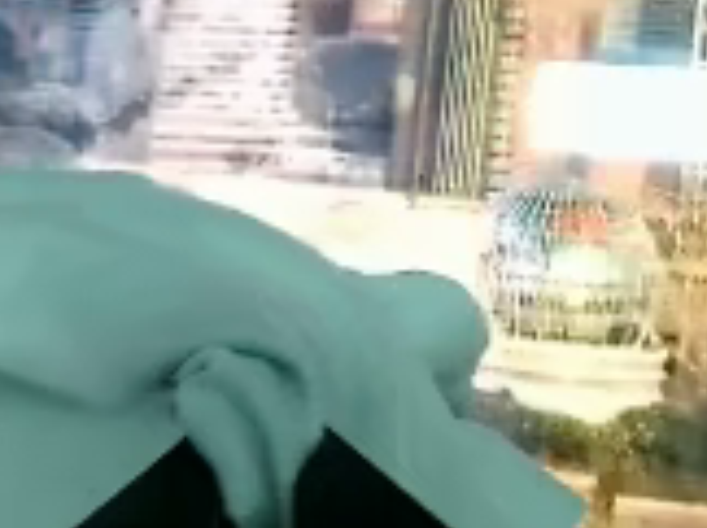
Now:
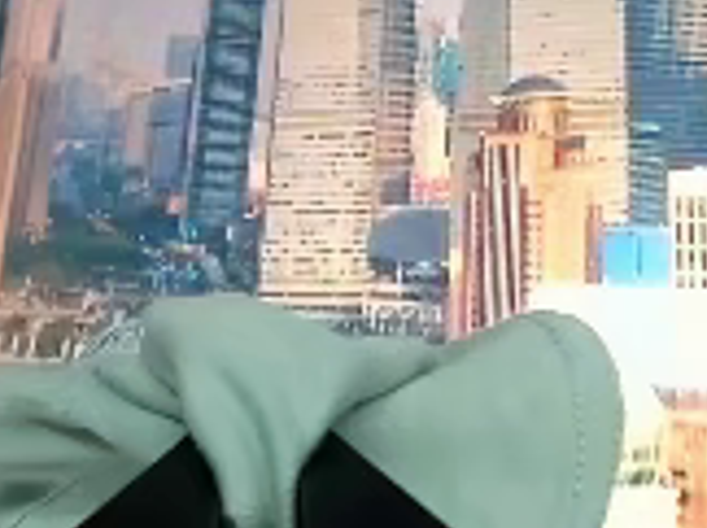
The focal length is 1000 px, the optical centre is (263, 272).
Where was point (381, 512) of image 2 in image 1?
on the gripper
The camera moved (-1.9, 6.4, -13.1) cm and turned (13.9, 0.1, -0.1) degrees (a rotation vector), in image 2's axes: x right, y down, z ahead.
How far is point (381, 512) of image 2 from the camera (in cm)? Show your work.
Same point in image 1: it moves with the camera, so can't triangulate
Depth by eye ≈ 14.5 cm
